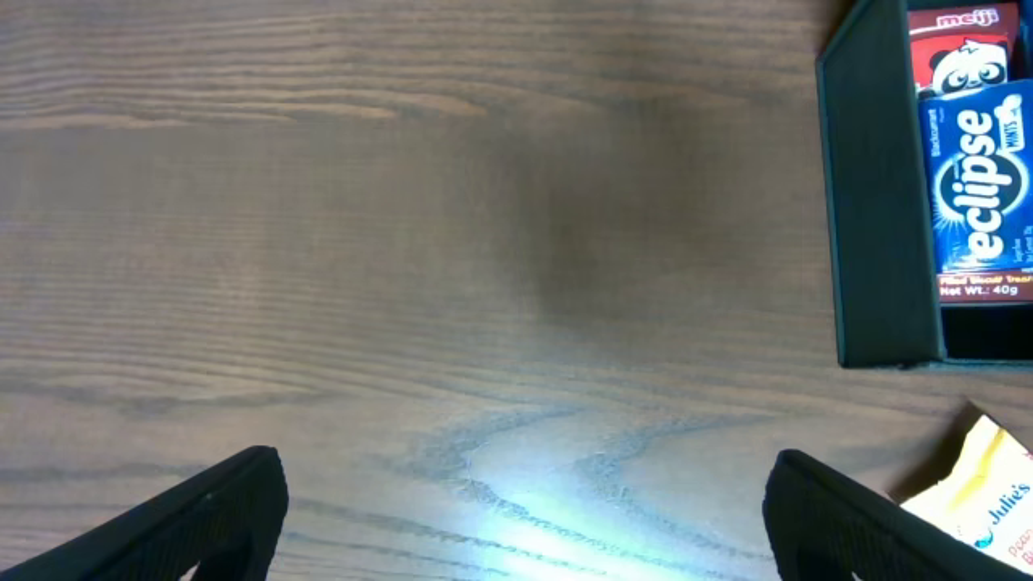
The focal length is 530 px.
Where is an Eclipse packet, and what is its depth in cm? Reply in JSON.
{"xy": [977, 121], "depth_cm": 21.5}
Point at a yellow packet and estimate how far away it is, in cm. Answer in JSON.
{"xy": [977, 505], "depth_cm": 24.7}
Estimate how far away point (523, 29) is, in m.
0.339
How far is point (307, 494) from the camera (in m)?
0.311
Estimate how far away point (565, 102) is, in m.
0.327
